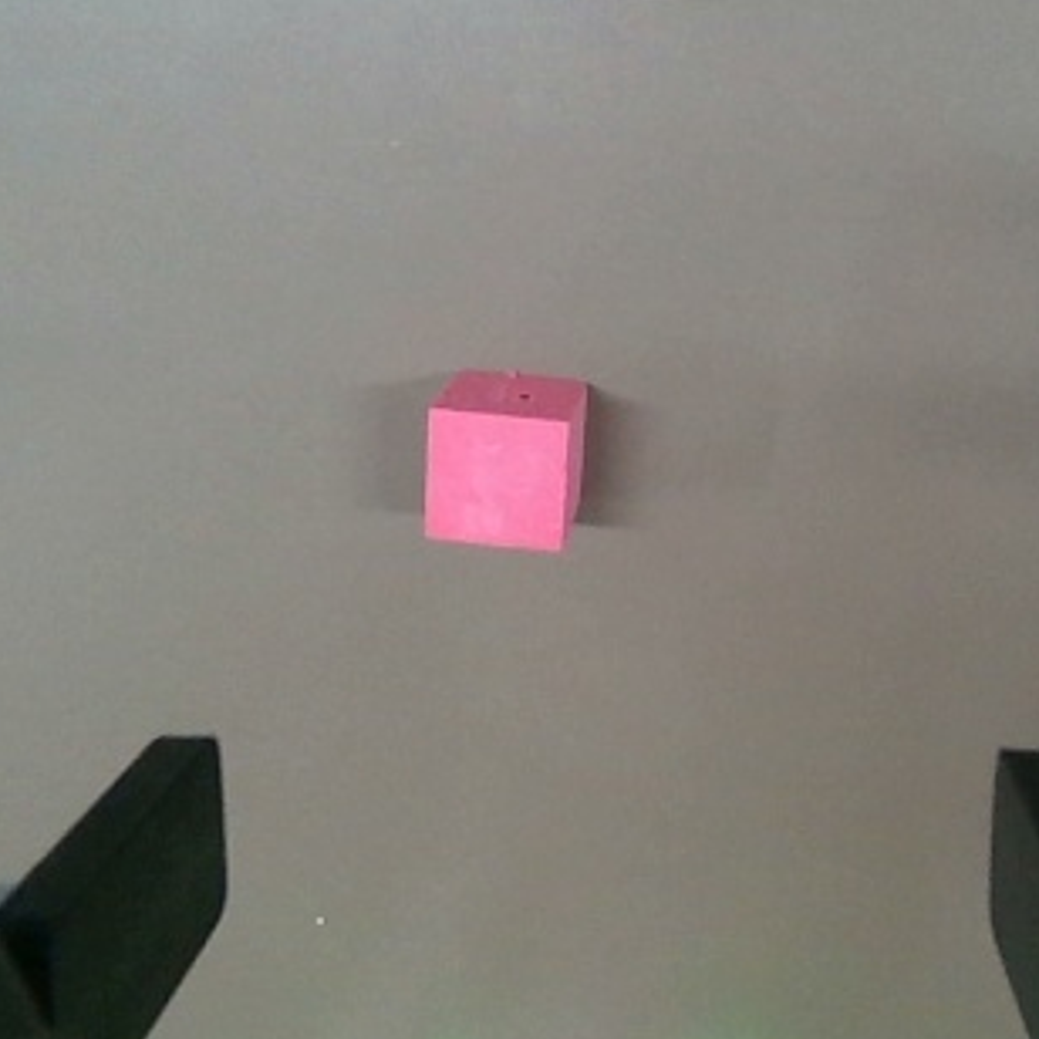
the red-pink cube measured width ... 6.4 cm.
